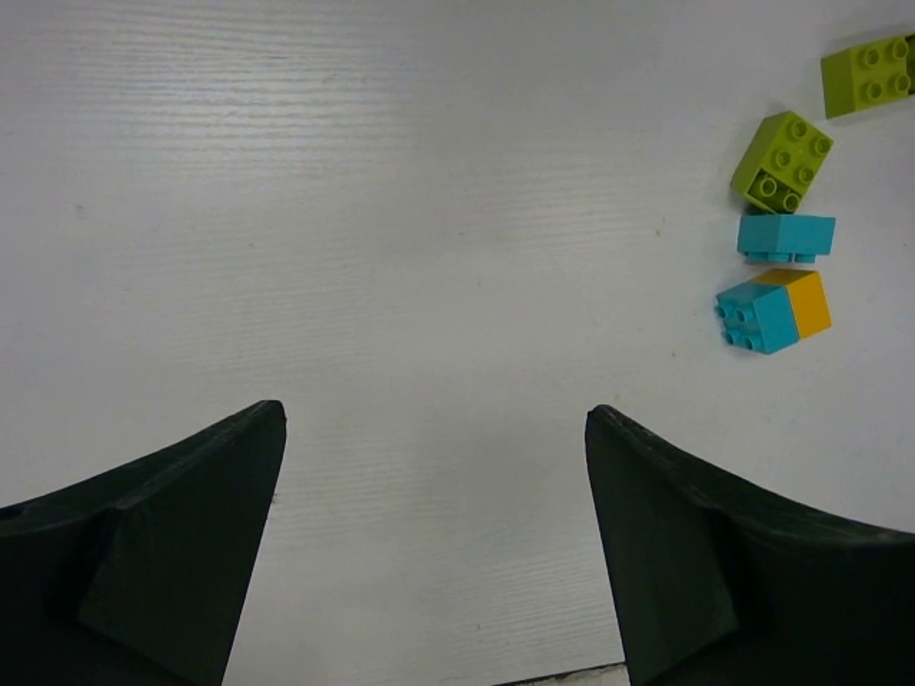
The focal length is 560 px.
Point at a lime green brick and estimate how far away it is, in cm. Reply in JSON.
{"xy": [779, 165], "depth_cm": 28.0}
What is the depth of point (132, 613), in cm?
8.0
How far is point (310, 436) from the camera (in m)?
0.286
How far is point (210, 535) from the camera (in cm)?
10.6
